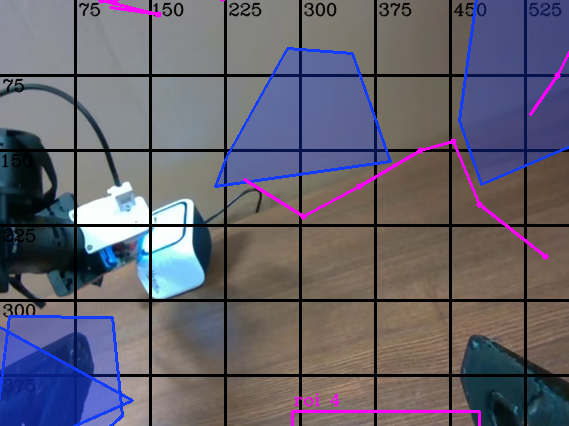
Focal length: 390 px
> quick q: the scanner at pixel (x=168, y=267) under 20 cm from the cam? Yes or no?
No.
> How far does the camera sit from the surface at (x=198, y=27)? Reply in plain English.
Looks like 54.1 cm.
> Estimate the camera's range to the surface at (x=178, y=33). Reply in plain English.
54.4 cm.
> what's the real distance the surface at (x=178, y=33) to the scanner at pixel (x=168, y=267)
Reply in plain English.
33.0 cm or so.
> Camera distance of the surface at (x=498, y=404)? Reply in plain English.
Close to 8.1 cm.
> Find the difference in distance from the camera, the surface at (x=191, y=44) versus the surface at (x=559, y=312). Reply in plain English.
Approximately 27.6 cm.
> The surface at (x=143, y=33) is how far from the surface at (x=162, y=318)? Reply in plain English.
Around 39.9 cm.
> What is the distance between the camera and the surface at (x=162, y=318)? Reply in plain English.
Estimated at 48.9 cm.
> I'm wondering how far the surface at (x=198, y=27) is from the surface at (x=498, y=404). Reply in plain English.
I'd say 57.6 cm.
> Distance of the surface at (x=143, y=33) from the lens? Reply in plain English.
The camera is 54.4 cm from the surface at (x=143, y=33).
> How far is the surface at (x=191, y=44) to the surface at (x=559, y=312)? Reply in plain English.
About 53.3 cm apart.
